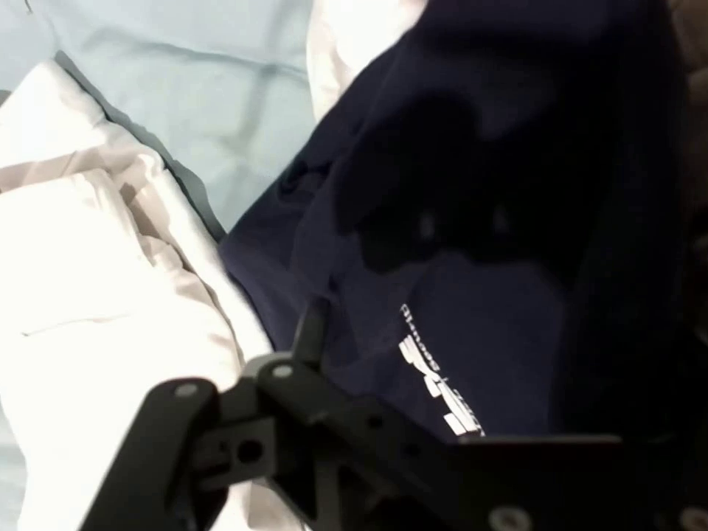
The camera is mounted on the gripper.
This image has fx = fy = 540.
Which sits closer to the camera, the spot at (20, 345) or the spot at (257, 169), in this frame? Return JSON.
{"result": "spot at (257, 169)"}
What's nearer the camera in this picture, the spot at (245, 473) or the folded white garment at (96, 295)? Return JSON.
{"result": "spot at (245, 473)"}
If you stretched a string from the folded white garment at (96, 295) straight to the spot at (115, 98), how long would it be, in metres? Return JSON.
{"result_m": 0.118}
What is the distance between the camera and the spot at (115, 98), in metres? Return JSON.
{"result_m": 0.307}
